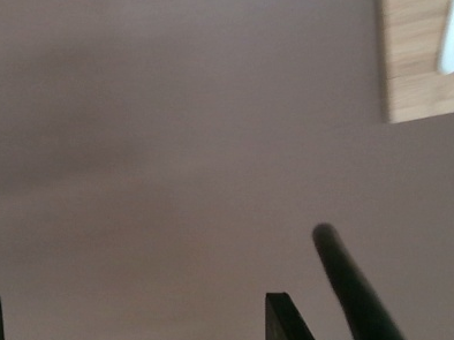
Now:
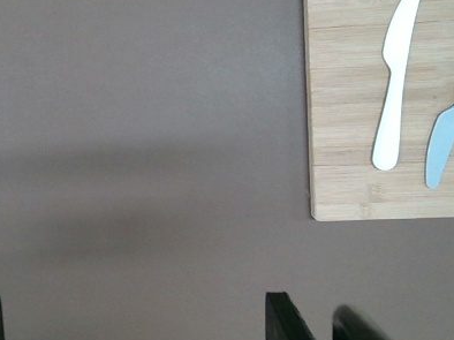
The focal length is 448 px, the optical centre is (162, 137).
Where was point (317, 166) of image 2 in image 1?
[391, 79]
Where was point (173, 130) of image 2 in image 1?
[266, 64]
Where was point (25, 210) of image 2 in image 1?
[141, 153]
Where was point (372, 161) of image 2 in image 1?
[437, 68]
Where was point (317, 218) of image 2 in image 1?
[391, 122]
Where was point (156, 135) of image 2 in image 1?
[251, 70]
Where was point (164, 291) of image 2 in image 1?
[268, 200]
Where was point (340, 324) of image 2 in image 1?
on the gripper
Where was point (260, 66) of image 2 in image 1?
out of view
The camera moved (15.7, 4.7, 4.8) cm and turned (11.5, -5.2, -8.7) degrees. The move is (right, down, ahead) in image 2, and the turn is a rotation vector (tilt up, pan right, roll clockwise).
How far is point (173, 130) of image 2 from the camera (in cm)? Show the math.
In image 1: (266, 64)
Lens distortion: small
With the camera's turn undone = (266, 64) rotated by (-11.5, 5.2, 8.7) degrees = (312, 174)
Parallax in x = 312 - 173 = 139 px
Pixels from centre = 312 - 162 = 150 px
Depth = (focal length × move right - pixels from centre × move ahead) / parallax = (448 × 15.7 - 150 × 4.8) / 139 = (7033.6 - 720) / 139 = 6313.6 / 139 = 45.4 cm
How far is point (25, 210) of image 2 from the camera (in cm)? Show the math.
In image 1: (141, 153)
Lens distortion: small
With the camera's turn undone = (141, 153) rotated by (-11.5, 5.2, 8.7) degrees = (172, 244)
Parallax in x = 172 - 25 = 147 px
Pixels from centre = 172 - 162 = 10 px
Depth = (focal length × move right - pixels from centre × move ahead) / parallax = (448 × 15.7 - 10 × 4.8) / 147 = (7033.6 - 48) / 147 = 6985.6 / 147 = 47.5 cm
